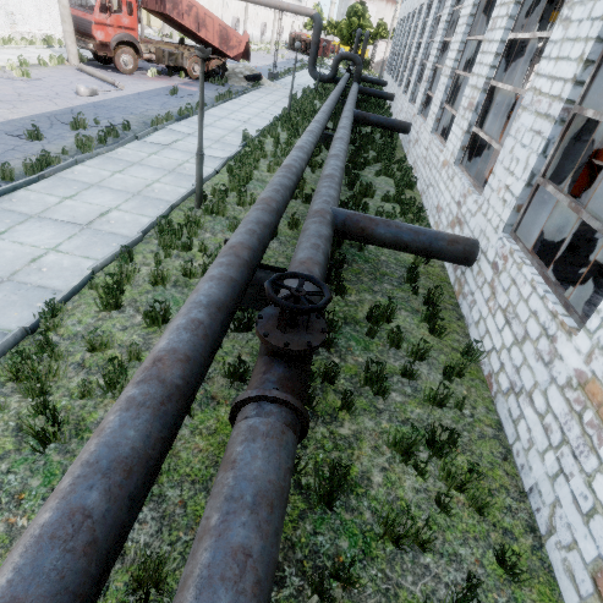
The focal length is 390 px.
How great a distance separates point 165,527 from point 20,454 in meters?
1.68

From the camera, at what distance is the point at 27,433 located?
4210mm

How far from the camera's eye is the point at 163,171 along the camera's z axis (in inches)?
433

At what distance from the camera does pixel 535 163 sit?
5.91 metres

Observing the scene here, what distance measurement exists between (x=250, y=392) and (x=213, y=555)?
4.22 ft

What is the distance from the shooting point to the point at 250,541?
2.59m

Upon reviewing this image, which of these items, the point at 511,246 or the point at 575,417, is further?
the point at 511,246

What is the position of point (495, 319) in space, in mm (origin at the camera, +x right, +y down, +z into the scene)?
(3175, 292, 6189)

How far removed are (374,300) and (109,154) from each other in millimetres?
8883

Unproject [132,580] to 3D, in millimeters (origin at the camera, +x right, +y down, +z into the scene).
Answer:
(-1289, 2146, 3195)

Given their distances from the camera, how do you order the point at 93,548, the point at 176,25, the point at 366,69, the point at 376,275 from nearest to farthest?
the point at 93,548 < the point at 376,275 < the point at 176,25 < the point at 366,69

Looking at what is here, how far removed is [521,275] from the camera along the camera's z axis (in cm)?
566

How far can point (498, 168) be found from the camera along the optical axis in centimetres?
728

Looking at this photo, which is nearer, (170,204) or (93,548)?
(93,548)

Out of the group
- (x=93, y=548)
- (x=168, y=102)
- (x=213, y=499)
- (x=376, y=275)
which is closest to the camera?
(x=93, y=548)

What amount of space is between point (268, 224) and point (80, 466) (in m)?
4.57

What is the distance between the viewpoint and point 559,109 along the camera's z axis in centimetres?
549

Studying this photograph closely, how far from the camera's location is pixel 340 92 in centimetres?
2414

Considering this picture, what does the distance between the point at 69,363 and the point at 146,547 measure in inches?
92.5

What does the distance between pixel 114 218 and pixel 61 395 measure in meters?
4.73

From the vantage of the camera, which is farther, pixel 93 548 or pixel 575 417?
pixel 575 417

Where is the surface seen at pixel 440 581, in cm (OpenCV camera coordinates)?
(133, 265, 373)

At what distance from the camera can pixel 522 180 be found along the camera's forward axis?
6.20m
